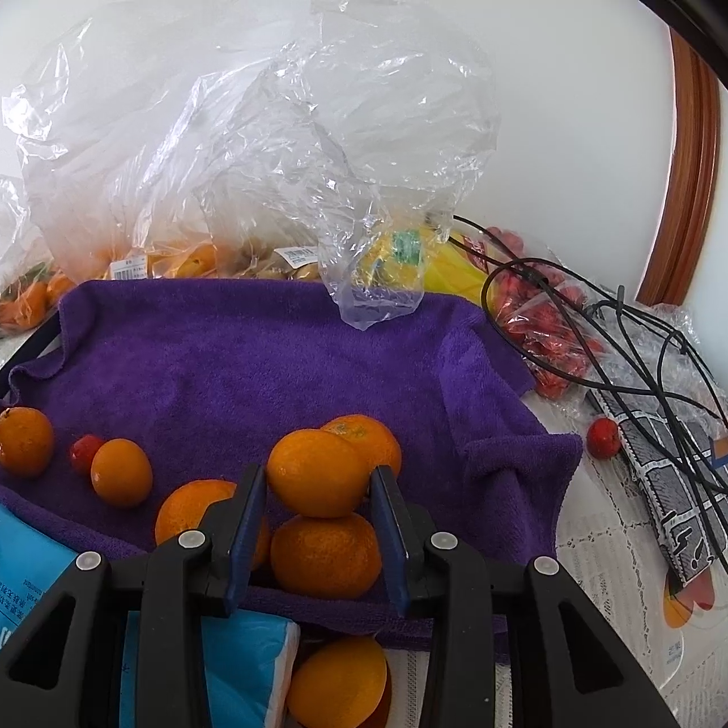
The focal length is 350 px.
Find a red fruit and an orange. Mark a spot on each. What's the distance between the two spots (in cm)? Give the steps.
Red fruit: pixel (601, 441), depth ≈ 16.5 cm
Orange: pixel (315, 471), depth ≈ 10.7 cm
Offset across the image ≈ 18.2 cm
Depth offset = 16.5 - 10.7 = 5.8 cm
Straight-line distance = √(offset across the image² + depth offset²) = √(18.2² + 5.8²) = 19.1 cm
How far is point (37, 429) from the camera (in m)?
0.150
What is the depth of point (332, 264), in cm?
17.5
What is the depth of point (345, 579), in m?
0.104
